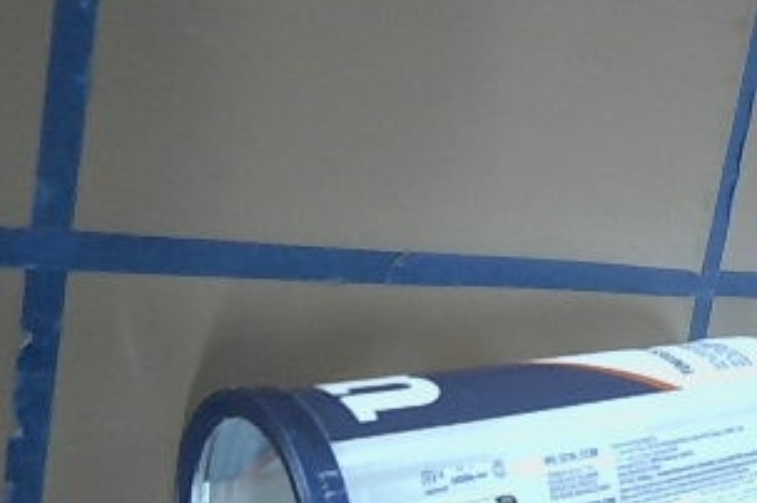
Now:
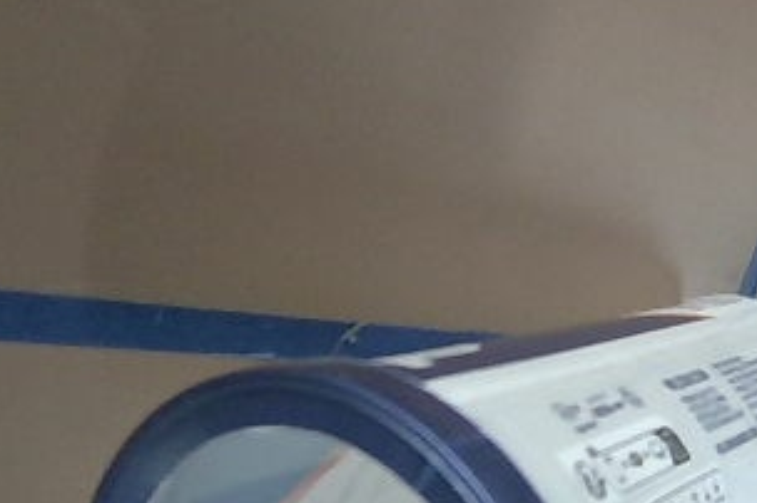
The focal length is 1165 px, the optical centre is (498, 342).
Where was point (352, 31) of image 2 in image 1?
[366, 28]
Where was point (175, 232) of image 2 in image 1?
[259, 188]
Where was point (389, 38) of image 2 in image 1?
[394, 31]
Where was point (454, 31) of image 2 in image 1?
[442, 21]
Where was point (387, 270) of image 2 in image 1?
[419, 209]
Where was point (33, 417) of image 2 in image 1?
[175, 332]
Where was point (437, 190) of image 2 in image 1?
[448, 144]
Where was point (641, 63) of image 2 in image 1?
[593, 32]
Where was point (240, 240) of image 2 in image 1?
[306, 191]
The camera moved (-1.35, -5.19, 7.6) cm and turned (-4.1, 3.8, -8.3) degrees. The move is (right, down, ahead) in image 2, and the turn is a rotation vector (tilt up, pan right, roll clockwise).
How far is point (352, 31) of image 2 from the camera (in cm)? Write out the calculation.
Same point in image 1: (366, 28)
Lens distortion: small
Without the rotation = (366, 28) rotated by (4.1, -3.8, 8.3) degrees = (338, -88)
Shift in y = -88 - 31 = -119 px
Pixels from centre = -88 - 342 = -430 px
Depth = (focal length * move down - pixels from centre * move ahead) / shift = (1165 * (-5.19) - (-430) * 7.6) / (-119) = (-6046.35 - (-3268)) / (-119) = -2778.35 / (-119) = 23.3 cm
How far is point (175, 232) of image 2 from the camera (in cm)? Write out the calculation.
Same point in image 1: (259, 188)
Lens distortion: small
Without the rotation = (259, 188) rotated by (4.1, -3.8, 8.3) degrees = (206, 60)
Shift in y = 60 - 232 = -172 px
Pixels from centre = 60 - 342 = -282 px
Depth = (focal length * move down - pixels from centre * move ahead) / shift = (1165 * (-5.19) - (-282) * 7.6) / (-172) = (-6046.35 - (-2143.2)) / (-172) = -3903.15 / (-172) = 22.7 cm
